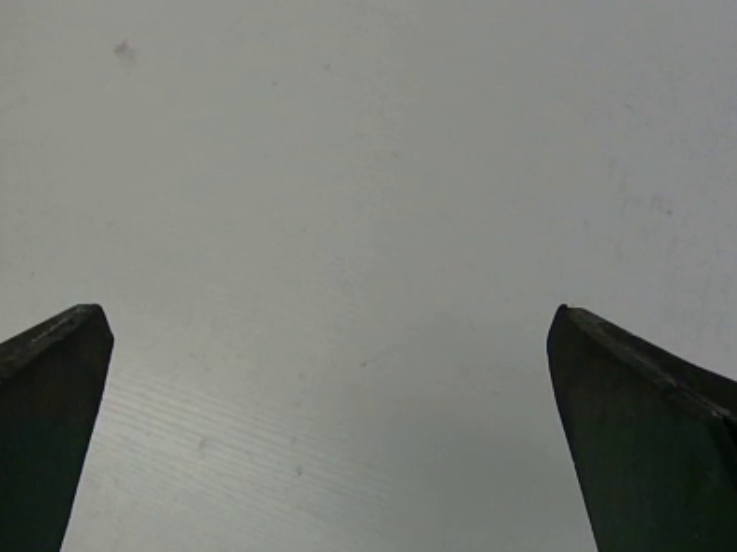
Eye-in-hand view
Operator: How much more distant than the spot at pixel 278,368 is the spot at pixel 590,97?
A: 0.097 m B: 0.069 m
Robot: A
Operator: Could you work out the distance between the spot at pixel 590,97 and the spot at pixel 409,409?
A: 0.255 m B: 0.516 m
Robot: A
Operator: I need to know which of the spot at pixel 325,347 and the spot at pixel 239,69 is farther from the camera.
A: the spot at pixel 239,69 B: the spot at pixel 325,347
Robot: A
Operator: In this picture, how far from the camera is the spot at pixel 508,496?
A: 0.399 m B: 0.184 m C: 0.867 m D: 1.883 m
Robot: A
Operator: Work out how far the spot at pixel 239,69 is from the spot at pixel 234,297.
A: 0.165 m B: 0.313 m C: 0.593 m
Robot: A
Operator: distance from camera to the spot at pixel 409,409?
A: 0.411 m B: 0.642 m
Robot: A
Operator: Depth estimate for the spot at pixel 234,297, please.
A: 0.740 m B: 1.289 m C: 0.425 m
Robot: C
